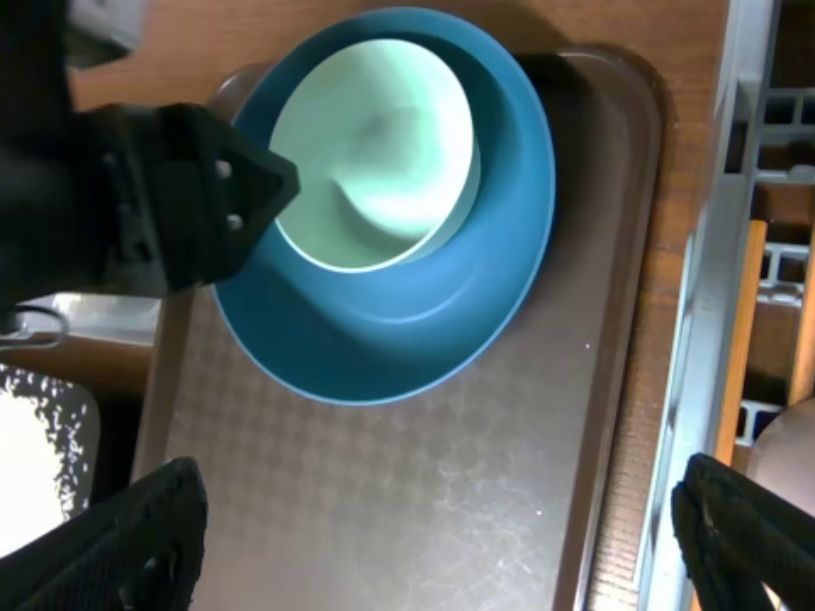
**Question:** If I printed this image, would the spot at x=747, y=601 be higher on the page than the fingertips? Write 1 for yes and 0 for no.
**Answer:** 0

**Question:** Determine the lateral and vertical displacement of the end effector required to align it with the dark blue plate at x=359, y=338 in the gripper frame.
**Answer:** left by 4.3 centimeters and down by 8.0 centimeters

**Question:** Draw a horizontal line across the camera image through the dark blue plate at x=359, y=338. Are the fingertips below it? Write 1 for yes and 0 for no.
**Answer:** 1

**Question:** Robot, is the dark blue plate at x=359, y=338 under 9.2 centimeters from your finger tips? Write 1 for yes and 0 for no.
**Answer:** 0

